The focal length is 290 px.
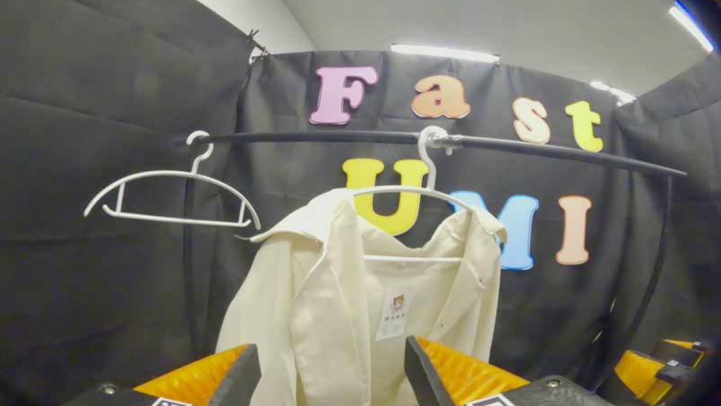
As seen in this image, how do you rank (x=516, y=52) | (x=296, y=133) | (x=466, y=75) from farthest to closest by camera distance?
(x=516, y=52)
(x=466, y=75)
(x=296, y=133)

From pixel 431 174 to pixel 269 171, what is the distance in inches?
34.47

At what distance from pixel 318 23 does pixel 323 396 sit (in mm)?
2731

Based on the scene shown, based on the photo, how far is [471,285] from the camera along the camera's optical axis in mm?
382

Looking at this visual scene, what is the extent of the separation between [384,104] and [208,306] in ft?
4.057

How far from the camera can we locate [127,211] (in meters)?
0.680

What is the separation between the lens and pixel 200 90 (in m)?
0.943

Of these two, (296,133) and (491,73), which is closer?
(296,133)

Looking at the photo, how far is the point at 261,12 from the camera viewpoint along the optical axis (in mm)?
1437

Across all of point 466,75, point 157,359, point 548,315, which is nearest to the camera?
point 157,359

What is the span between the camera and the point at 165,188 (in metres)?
0.830

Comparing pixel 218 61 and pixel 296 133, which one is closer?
pixel 296 133

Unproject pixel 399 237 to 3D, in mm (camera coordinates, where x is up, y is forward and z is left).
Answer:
(-143, 1051, -148)

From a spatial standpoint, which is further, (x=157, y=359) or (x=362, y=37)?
(x=362, y=37)

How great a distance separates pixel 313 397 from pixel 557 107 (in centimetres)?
120.5

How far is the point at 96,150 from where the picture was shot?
21.68 inches

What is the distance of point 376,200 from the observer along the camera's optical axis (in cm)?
107.3

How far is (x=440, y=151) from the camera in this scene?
1.049 m

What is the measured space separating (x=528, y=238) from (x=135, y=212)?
4.438ft

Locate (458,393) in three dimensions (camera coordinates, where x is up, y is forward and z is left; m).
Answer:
(-0.085, 0.085, -0.042)

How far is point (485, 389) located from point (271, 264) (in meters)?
0.234

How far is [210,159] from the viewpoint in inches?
40.76

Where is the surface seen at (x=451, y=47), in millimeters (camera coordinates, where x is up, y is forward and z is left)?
(1607, 2167, -881)
